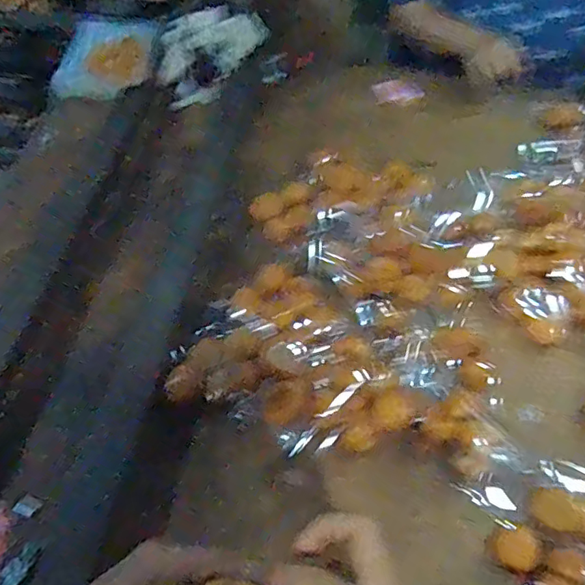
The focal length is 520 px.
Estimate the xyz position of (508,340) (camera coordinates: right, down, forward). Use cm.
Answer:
(31.3, 6.9, 74.5)

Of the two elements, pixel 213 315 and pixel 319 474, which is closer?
pixel 319 474

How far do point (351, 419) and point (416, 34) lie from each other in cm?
79.9

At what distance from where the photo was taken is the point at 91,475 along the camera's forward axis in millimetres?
650

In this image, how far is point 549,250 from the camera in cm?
76.0

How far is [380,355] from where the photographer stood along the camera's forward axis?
2.317ft

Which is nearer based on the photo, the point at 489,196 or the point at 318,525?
the point at 318,525

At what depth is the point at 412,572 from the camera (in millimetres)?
613

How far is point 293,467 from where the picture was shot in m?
0.642

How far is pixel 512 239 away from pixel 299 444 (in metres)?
0.435

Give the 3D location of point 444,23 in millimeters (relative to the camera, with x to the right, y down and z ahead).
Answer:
(304, -539, 1021)

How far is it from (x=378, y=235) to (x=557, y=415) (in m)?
0.352

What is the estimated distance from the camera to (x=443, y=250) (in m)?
0.763

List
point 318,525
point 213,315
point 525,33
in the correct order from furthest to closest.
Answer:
point 525,33, point 213,315, point 318,525

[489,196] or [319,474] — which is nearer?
[319,474]

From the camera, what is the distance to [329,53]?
1.064 m

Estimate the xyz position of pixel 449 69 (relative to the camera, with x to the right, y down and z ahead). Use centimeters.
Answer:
(32.0, -45.3, 103.6)

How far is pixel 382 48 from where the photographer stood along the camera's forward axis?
1.057m

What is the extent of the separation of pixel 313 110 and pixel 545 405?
718 millimetres

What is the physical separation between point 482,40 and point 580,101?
0.737ft

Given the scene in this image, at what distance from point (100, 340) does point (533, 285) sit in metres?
0.627

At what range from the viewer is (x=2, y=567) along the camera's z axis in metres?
0.601

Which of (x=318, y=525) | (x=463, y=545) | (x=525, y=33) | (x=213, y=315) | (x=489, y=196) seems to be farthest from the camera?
(x=525, y=33)
